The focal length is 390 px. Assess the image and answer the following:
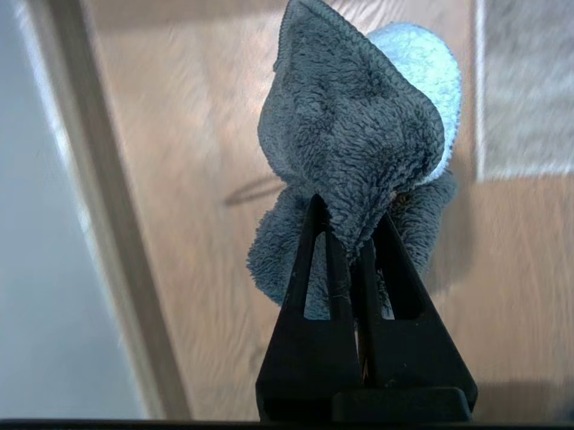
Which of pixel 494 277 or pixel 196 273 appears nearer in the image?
pixel 494 277

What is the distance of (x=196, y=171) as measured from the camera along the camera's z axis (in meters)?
0.47

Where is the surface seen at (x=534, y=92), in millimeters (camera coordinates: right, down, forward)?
(248, -123, 375)

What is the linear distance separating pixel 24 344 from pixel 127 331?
134 millimetres

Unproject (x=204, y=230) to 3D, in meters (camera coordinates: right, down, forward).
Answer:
(-0.101, 0.020, 0.490)

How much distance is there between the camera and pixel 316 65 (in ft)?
0.39

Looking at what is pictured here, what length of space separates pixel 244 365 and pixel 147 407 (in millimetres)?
131

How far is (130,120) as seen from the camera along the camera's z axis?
0.46 m

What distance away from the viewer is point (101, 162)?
0.44 m

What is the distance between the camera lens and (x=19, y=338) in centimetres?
34.0

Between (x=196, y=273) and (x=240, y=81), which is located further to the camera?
(x=196, y=273)

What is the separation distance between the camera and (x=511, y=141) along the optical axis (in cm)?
39.5

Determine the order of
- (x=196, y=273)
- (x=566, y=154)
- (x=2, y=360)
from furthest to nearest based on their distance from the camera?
(x=196, y=273), (x=566, y=154), (x=2, y=360)

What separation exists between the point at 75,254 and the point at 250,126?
0.739 ft

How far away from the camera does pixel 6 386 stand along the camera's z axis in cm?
32.6

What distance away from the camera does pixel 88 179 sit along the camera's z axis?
420 mm

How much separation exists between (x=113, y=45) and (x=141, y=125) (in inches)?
3.42
